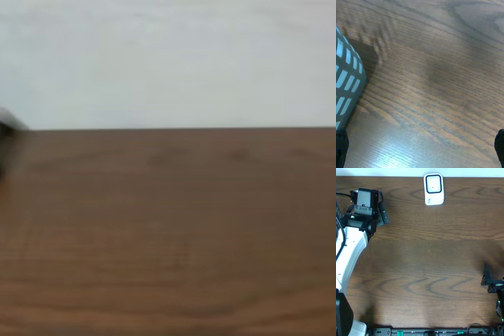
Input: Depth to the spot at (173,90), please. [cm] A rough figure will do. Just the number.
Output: 59
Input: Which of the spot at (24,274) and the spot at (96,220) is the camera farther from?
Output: spot at (96,220)
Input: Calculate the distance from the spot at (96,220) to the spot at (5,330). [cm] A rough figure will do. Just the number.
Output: 14
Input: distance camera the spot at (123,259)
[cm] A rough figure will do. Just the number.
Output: 38
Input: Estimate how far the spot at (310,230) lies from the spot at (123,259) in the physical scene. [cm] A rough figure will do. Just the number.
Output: 17
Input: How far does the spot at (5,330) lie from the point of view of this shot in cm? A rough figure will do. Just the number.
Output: 31
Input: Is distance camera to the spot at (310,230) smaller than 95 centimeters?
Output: yes
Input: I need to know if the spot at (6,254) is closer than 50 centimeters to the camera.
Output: yes
